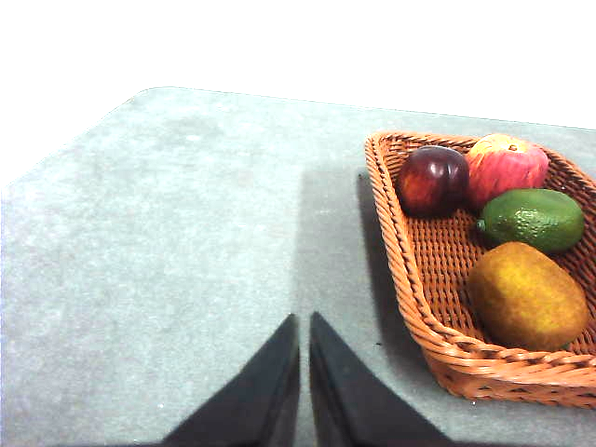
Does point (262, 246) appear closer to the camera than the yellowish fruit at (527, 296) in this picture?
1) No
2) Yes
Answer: 1) No
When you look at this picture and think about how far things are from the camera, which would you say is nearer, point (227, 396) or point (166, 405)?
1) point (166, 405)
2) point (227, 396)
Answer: 2) point (227, 396)
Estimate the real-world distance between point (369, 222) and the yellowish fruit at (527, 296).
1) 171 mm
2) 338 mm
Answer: 1) 171 mm
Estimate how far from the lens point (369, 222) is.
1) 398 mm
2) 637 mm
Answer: 1) 398 mm
